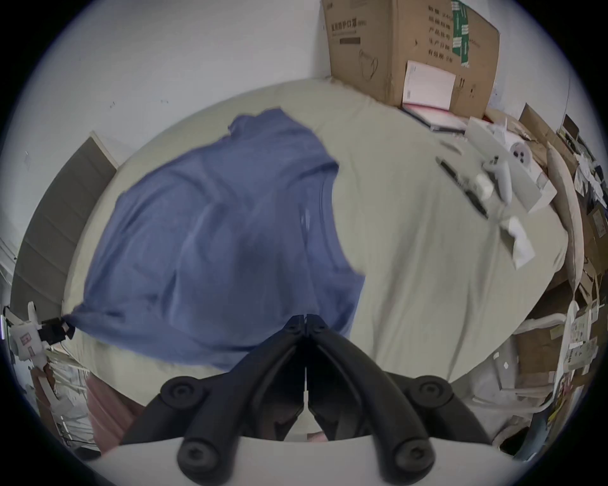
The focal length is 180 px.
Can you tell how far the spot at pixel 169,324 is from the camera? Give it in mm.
176 mm

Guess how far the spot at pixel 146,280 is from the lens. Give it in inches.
8.4 in

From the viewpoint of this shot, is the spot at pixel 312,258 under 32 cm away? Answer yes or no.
yes

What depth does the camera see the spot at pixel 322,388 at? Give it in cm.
7.1 cm

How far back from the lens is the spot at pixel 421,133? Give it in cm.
30.2 cm

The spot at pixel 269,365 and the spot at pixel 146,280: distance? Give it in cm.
28.5 cm

